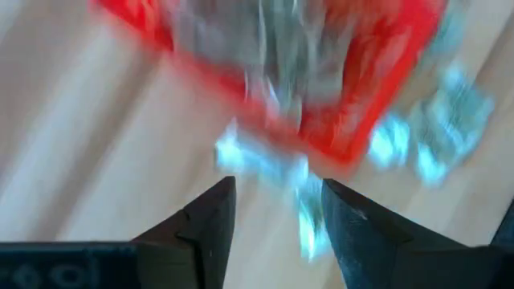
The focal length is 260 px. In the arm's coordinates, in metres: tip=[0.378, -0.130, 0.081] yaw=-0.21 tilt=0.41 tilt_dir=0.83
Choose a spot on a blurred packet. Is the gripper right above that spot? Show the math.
Blurred packet: at (261, 156)
Going straight down, the gripper lands at: (250, 173)
Gap right in the picture ≈ 0.008 m
Gap up in the picture ≈ 0.012 m
Picture right, in the arm's axes = (cos(yaw), sin(yaw)) = (cos(-0.21), sin(-0.21)) = (0.978, -0.208)
Picture up, in the arm's axes = (-sin(yaw), cos(yaw)) = (0.208, 0.978)
Move = gap right · picture right + gap up · picture up = 0.008 · (0.978, -0.208) + 0.012 · (0.208, 0.978) = (0.010, 0.010) m
Goal = tip + move = (0.378, -0.130) + (0.010, 0.010) = (0.388, -0.120) m
Length of the move = √(0.010² + 0.010²) = 0.014 m
Lined up (within 0.02 m)? 0.014 < 0.02, so yes
